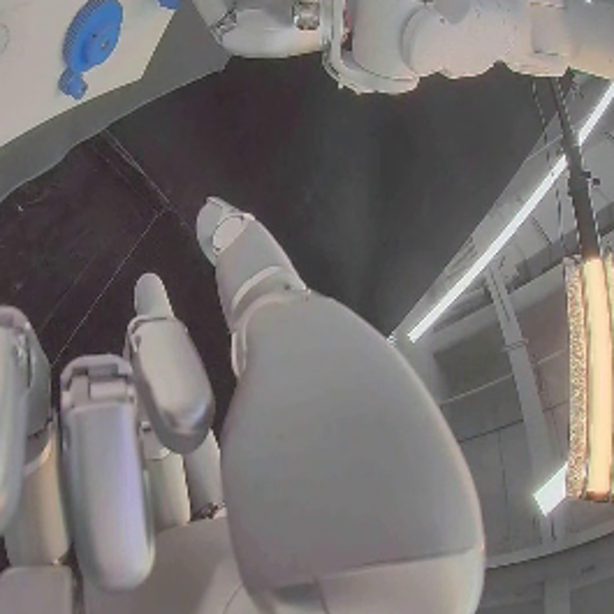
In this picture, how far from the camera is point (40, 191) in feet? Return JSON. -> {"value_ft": 1.8}
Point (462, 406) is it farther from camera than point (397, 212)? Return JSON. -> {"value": true}
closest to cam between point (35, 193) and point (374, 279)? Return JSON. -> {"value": "point (35, 193)"}
